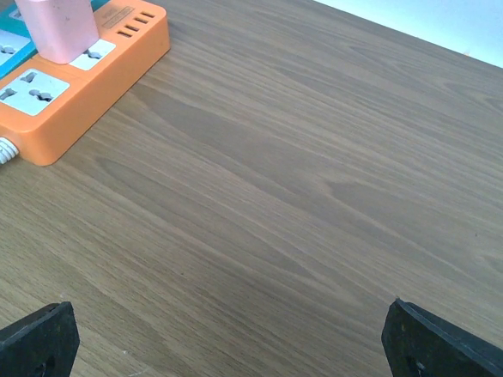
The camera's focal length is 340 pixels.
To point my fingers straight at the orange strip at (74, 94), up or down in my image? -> up
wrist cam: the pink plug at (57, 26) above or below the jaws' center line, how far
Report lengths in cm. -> 8.2 up
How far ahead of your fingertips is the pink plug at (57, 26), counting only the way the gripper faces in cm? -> 16.3
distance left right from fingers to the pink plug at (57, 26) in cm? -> 10.8 left
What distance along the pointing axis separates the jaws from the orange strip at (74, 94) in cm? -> 15.1
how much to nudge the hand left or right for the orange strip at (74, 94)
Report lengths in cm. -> 9.9 left
